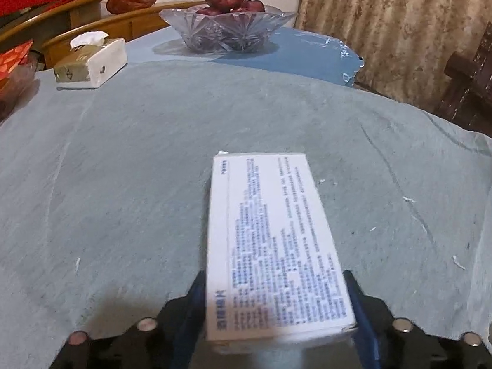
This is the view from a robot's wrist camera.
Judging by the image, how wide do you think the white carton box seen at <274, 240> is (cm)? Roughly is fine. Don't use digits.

six centimetres

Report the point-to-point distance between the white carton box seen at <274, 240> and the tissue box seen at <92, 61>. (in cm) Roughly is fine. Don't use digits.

thirty-eight centimetres

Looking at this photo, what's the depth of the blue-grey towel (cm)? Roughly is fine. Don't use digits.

fifteen centimetres

